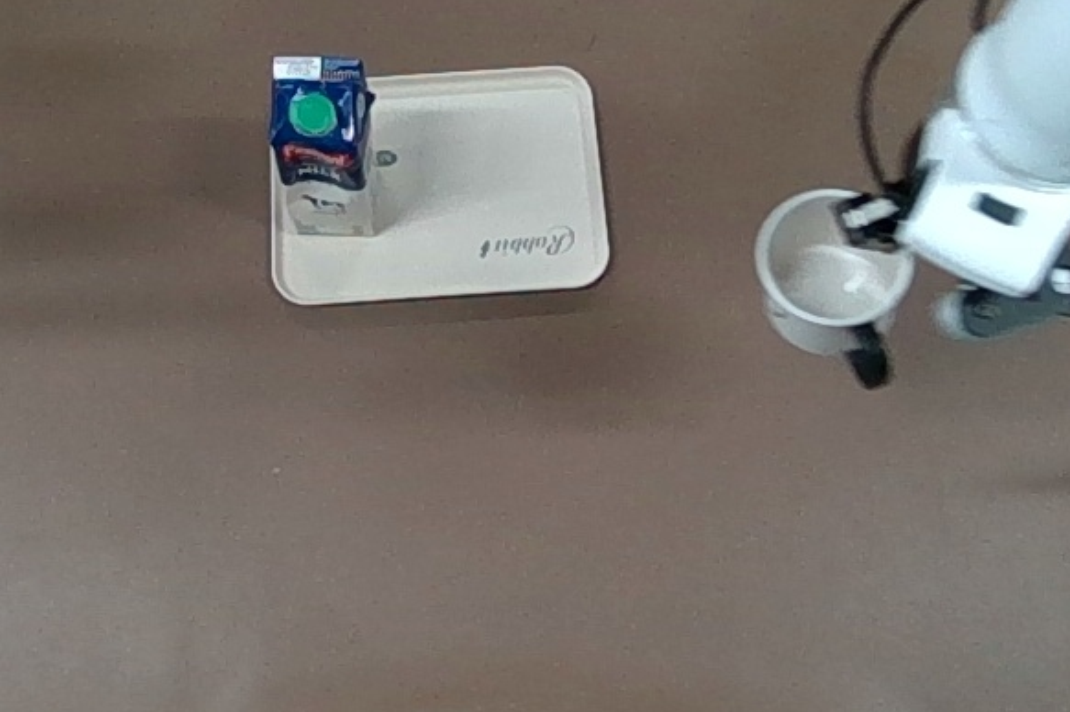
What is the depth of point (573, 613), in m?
1.00
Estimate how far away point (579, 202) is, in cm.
112.7
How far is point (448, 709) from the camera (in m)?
0.95
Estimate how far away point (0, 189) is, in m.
1.14
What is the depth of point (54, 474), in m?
1.05
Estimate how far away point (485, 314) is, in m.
1.09
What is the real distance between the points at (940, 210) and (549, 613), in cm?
56.7
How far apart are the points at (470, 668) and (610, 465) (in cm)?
20.3
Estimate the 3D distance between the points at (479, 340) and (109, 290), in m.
0.34
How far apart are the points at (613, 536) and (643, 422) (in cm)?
10.0
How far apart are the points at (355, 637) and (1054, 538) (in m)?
0.58
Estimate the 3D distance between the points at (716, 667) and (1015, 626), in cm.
24.7
